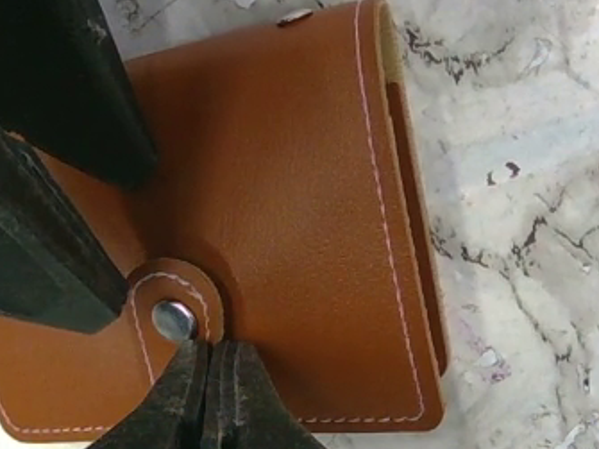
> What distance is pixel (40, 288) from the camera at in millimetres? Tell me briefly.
119 millimetres.
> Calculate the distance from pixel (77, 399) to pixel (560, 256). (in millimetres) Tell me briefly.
It's about 102 millimetres.
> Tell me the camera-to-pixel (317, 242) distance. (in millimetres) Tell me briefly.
Estimated at 138 millimetres.
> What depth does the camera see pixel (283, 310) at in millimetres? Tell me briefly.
I'd say 143 millimetres.
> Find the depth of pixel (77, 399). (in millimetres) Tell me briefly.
Maybe 163 millimetres.
